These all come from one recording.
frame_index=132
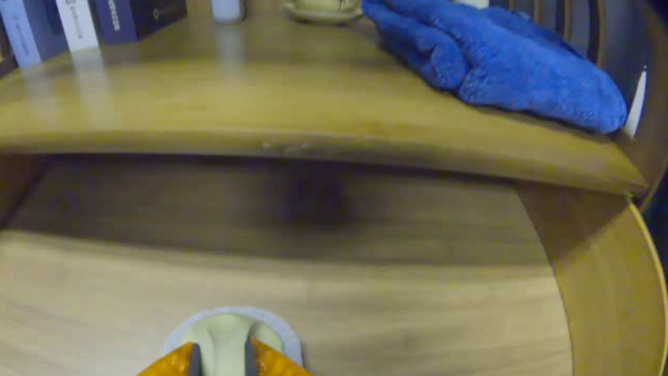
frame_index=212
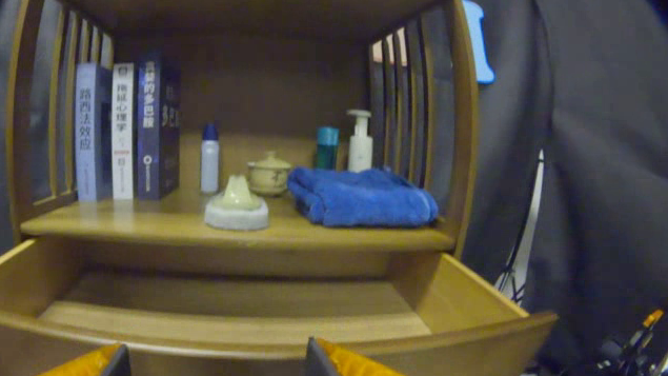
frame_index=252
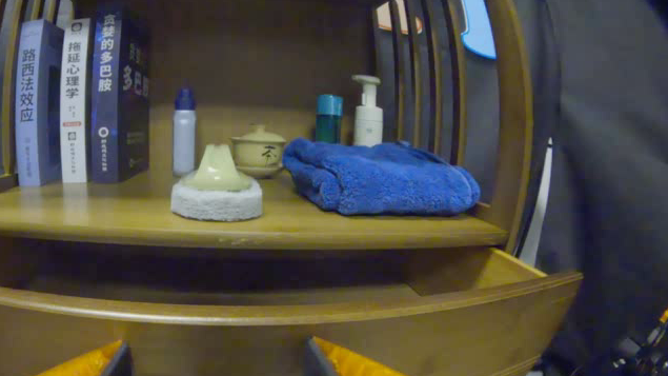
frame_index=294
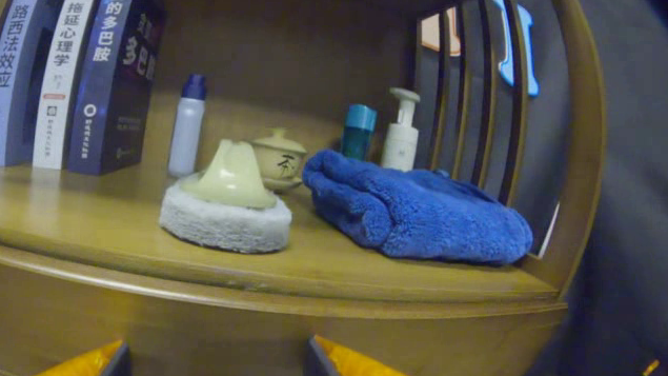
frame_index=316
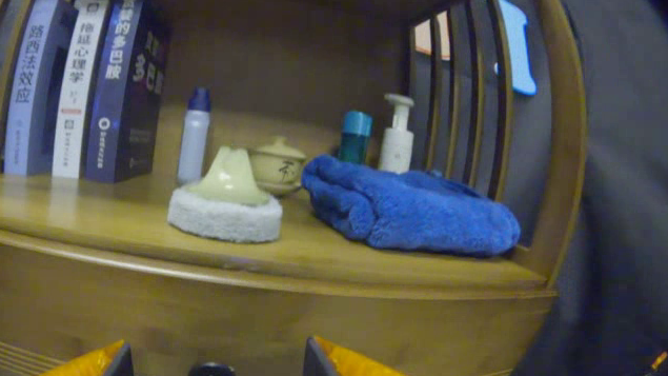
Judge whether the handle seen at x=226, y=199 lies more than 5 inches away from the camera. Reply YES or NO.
YES
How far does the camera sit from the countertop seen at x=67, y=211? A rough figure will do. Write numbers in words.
Seven inches
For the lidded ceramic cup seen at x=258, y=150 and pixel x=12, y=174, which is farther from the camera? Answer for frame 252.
The lidded ceramic cup seen at x=258, y=150
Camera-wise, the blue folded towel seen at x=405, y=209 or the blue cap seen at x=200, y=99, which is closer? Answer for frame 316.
The blue folded towel
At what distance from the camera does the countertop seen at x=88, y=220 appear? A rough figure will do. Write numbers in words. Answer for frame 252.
Eight inches
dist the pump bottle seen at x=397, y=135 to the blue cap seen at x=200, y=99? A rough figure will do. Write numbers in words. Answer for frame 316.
Ten inches
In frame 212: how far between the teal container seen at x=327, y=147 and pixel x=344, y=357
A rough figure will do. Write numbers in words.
Twenty inches
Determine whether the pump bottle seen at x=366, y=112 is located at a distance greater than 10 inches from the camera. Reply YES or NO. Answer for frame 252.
YES
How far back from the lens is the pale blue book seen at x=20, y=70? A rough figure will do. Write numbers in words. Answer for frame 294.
Eight inches
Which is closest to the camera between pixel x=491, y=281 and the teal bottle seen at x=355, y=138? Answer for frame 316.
Pixel x=491, y=281
